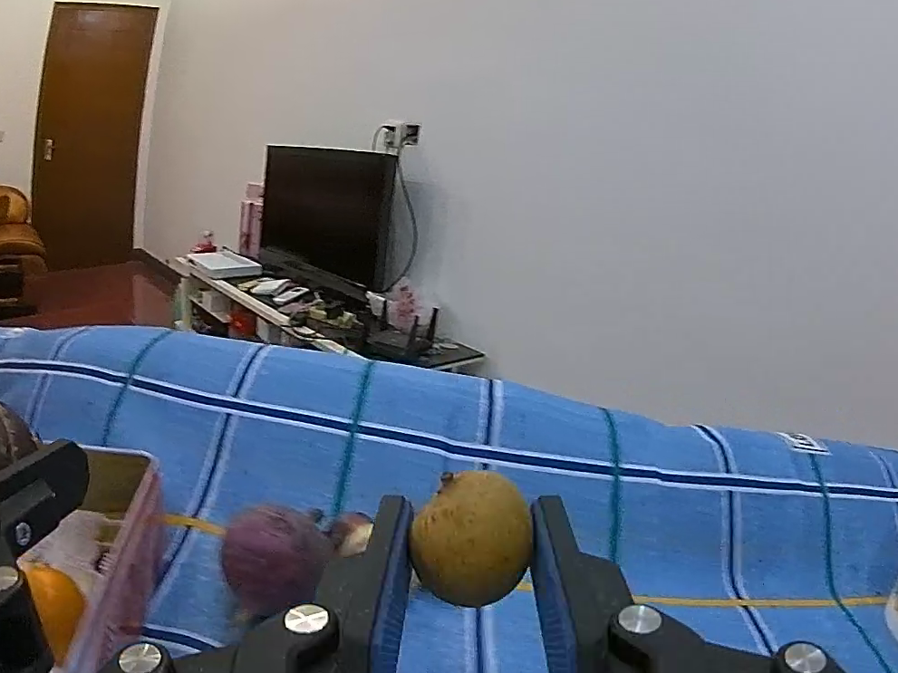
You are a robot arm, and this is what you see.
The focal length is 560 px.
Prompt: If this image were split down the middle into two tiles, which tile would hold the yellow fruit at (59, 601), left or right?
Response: Left

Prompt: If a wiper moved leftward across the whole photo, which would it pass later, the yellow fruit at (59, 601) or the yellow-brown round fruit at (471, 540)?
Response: The yellow fruit

